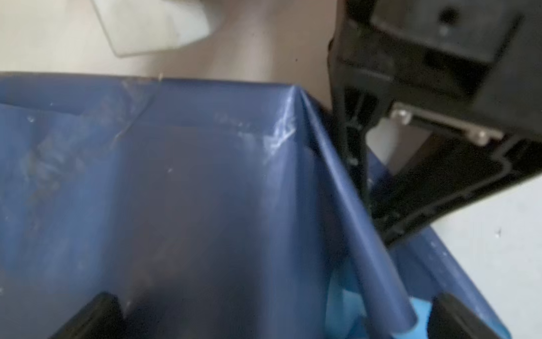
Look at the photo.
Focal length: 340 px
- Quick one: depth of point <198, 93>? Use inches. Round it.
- approximately 4 inches
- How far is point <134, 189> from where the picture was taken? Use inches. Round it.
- approximately 4 inches
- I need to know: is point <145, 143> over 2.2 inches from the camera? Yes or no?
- yes
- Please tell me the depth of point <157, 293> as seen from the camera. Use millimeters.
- approximately 99 millimeters
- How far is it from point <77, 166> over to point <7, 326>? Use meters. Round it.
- approximately 0.06 meters
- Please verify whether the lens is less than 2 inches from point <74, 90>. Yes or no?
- no
